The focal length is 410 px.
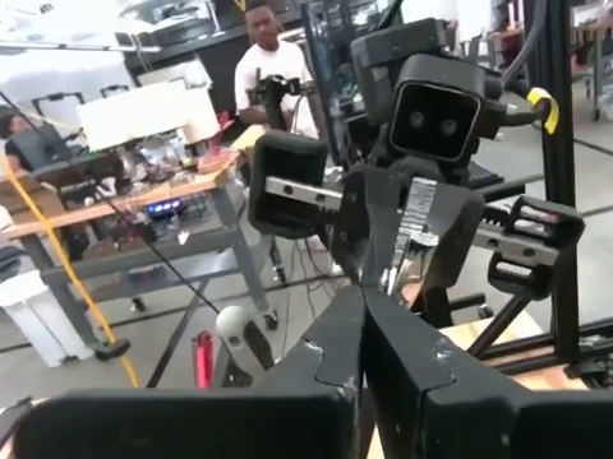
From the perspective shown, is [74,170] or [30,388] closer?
[74,170]

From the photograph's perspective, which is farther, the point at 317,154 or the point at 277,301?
the point at 277,301

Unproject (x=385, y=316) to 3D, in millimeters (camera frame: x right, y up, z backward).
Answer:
(17, -18, -86)

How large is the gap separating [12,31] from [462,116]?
6.13 metres

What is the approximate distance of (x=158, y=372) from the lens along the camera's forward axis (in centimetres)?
265.6

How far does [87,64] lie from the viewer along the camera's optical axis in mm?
5173

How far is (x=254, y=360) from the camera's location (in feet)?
1.01

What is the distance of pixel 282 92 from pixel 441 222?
3.896 feet

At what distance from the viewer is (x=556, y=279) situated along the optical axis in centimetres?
24.0

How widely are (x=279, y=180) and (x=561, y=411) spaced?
0.23 metres

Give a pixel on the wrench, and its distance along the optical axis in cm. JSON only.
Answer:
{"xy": [393, 273], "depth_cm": 18.4}

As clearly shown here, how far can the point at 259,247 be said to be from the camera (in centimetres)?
267.8

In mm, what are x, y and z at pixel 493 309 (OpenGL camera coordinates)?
(1031, -440, -2212)

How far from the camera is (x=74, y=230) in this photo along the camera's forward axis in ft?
9.16

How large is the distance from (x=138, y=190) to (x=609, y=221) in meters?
3.07

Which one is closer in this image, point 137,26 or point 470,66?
point 470,66

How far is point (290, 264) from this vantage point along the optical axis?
11.031 ft

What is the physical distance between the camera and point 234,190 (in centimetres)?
240.7
